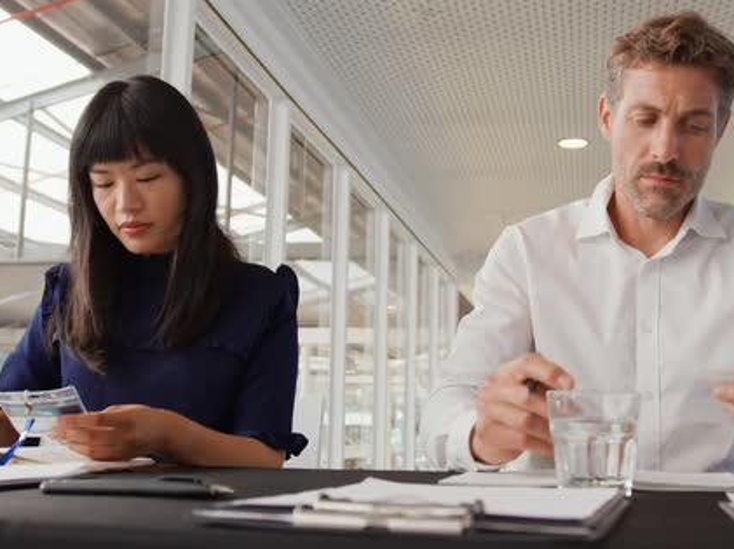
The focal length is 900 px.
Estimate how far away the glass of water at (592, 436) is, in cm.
83.2
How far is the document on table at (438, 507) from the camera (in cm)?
54.9
